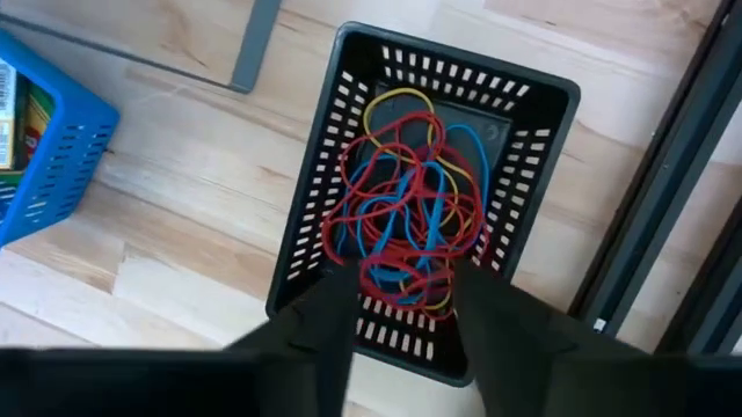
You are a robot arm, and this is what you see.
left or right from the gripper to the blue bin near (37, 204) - left
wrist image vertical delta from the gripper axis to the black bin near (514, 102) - up 40 mm
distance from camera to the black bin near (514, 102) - 196 mm
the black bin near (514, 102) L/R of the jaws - right
